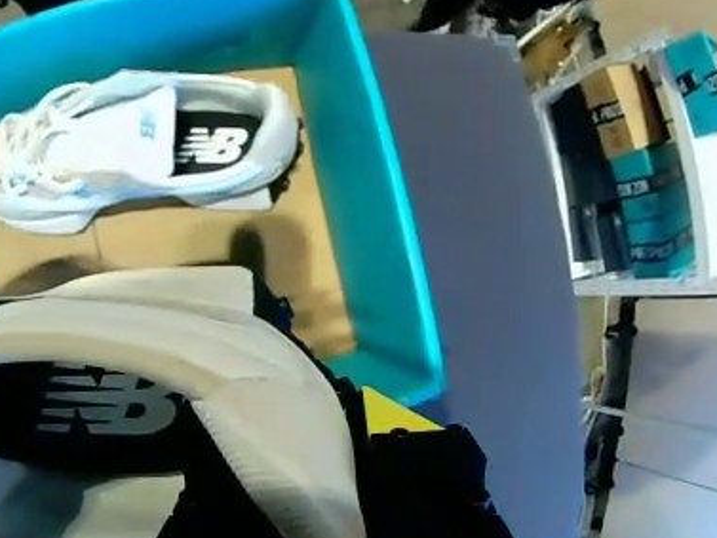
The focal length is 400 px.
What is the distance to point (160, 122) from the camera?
0.719 ft

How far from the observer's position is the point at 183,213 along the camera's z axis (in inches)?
12.57

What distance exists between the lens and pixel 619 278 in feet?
3.894

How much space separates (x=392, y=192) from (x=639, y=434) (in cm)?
196.4

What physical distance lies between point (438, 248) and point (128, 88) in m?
0.323

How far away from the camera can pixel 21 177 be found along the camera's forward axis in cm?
19.6

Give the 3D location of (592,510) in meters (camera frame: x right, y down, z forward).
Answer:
(1.285, 1.333, 1.617)

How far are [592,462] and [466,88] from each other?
6.357 ft

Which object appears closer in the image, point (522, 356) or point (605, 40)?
point (522, 356)

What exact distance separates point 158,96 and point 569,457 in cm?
66.0

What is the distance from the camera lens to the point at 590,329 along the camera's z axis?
1.612 metres

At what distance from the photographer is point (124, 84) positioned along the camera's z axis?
0.205 metres

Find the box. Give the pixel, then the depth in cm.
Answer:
(388, 232), 26.0 cm

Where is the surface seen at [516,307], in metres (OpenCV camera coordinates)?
(0.187, 0.047, 0.449)

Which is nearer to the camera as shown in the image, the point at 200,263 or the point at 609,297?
the point at 200,263

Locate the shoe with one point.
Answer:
(120,405)

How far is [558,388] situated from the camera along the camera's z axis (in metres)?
0.478

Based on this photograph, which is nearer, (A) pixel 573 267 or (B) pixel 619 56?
(B) pixel 619 56

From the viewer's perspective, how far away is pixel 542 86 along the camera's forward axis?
1376 millimetres
